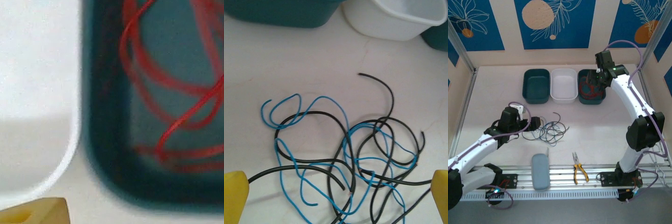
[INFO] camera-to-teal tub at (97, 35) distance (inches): 10.7
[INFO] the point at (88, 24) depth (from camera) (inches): 10.3
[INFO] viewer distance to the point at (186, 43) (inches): 12.0
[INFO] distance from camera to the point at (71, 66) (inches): 13.0
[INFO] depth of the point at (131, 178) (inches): 11.4
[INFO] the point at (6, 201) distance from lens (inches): 10.6
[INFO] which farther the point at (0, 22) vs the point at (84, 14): point at (0, 22)
